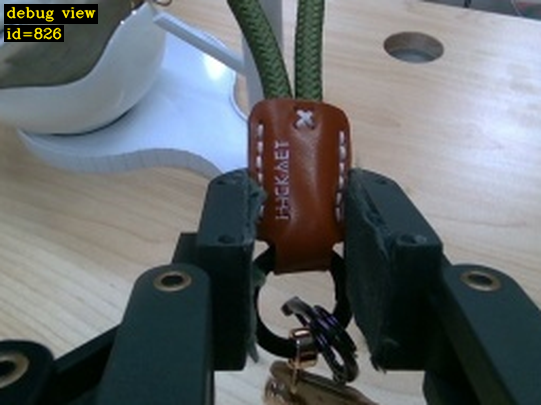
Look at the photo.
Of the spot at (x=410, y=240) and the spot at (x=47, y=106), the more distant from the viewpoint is the spot at (x=47, y=106).
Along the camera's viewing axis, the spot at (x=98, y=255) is 25.6 cm out.
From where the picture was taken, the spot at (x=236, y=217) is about 8.3 cm away.
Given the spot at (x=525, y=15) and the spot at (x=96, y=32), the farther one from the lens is the spot at (x=525, y=15).
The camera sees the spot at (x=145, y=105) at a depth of 32.3 cm.
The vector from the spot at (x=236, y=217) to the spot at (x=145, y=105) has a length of 26.3 cm.
